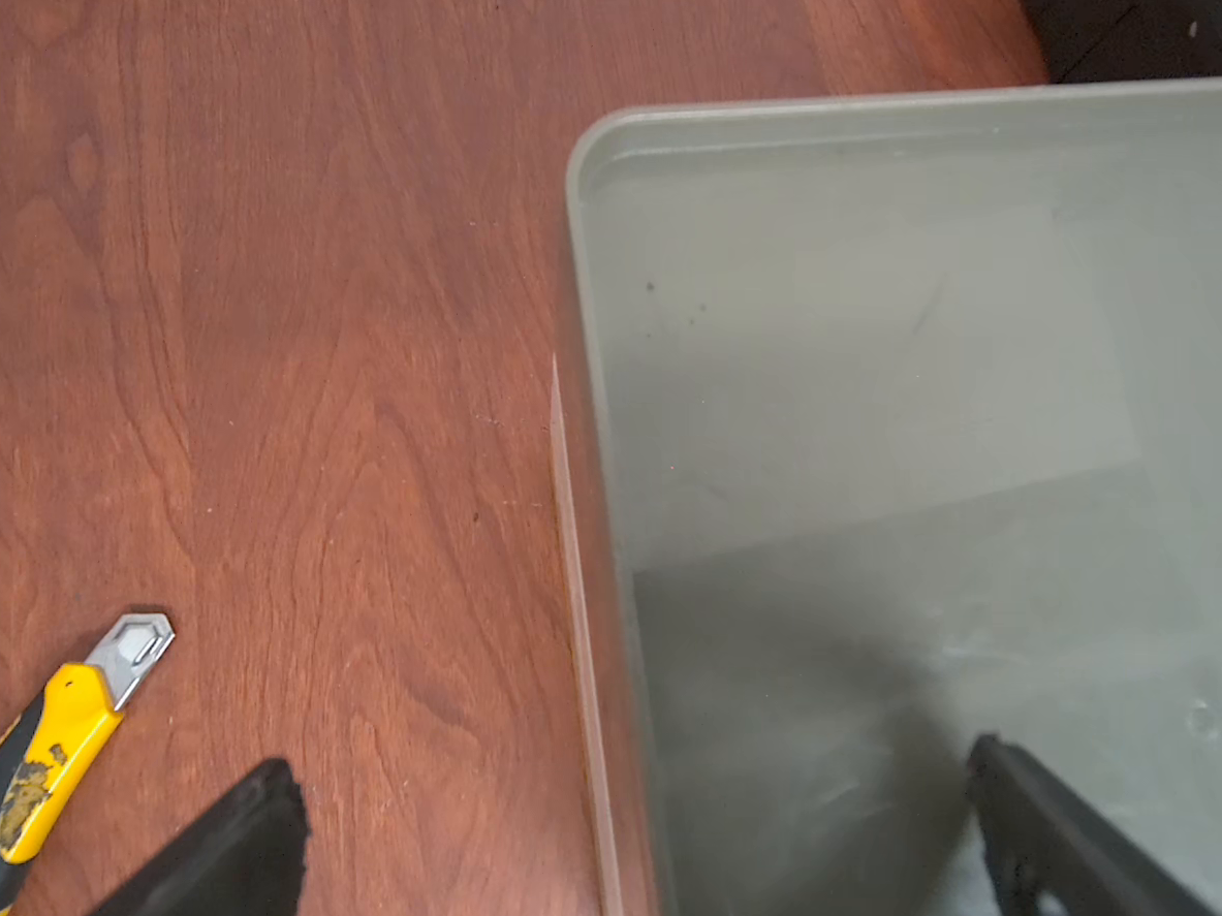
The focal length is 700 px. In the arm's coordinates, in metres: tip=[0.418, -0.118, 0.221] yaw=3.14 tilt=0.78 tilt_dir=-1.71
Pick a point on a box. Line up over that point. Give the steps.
Box: at (1067, 385)
Going straight down, the gripper lands at: (647, 774)
Error right in the picture: about 0.074 m
Error up in the picture: about 0.054 m
Picture right, in the arm's axes = (cos(yaw), sin(yaw)) = (cos(3.14), sin(3.14)) = (-1.000, 0.002)
Picture up, in the arm's axes = (-sin(yaw), cos(yaw)) = (-0.002, -1.000)
Move = error right * picture right + error up * picture up = 0.074 * (-1.000, 0.002) + 0.054 * (-0.002, -1.000) = (-0.074, -0.054) m
Target = tip + move = (0.418, -0.118) + (-0.074, -0.054) = (0.344, -0.172) m
Distance to move = sqrt((-0.074)^2 + (-0.054)^2) = 0.092 m
Lined up before the move (within 0.02 m)? 0.092 >= 0.02, so no
